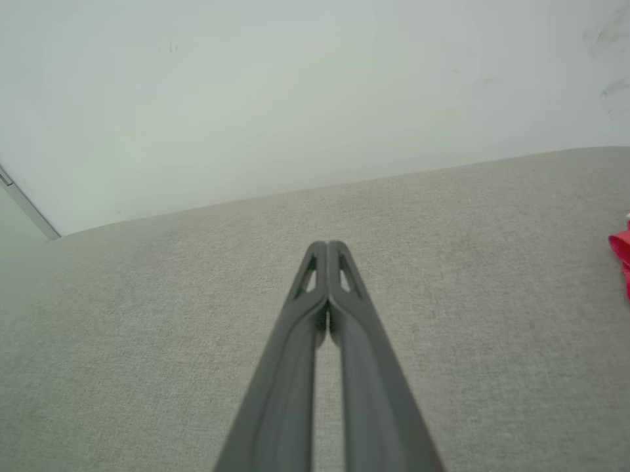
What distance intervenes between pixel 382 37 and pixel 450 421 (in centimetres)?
55.7

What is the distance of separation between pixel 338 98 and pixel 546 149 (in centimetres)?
40.0

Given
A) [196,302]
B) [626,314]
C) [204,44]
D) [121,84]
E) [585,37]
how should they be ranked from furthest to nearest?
[121,84], [204,44], [585,37], [196,302], [626,314]

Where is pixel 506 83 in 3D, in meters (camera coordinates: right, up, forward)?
(0.327, 0.261, 0.525)

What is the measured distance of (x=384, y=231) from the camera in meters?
0.354

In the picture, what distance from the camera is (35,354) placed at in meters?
0.344

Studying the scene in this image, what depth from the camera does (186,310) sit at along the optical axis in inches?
13.12

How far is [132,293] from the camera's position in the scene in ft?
1.264

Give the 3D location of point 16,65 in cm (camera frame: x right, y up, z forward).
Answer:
(-65.8, 37.6, 68.0)

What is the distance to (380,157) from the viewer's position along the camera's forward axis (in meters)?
0.643

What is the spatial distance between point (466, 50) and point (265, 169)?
17.36 inches

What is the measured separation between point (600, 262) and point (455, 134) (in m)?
0.403

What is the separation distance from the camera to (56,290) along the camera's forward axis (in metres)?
0.449

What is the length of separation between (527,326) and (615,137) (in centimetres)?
55.0

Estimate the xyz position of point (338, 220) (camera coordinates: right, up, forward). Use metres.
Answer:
(0.030, 0.020, 0.397)

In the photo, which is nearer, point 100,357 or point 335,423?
point 335,423

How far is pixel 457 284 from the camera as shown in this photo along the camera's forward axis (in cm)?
26.8

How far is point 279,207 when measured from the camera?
1.570 ft

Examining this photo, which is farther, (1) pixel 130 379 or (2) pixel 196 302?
(2) pixel 196 302

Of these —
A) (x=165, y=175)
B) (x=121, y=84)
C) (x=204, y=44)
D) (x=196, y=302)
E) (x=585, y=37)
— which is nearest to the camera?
(x=196, y=302)

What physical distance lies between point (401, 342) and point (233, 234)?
0.280m

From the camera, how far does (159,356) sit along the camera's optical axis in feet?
0.962

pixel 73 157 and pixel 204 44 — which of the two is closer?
pixel 204 44
